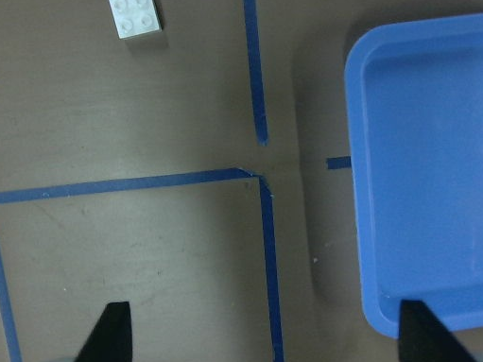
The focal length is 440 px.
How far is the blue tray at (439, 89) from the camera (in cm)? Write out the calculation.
Real span ≈ 24.0 cm
Opposite edges: (437, 19), (460, 328)
Span in pixels = √((460 - 437)² + (328 - 19)²) = 310 px
Distance from the camera = focal length · real span / span in pixels = 440 · 24.0 / 310 = 34.1 cm
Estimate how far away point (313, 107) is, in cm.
33.5
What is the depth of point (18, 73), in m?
0.324
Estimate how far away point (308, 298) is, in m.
0.363
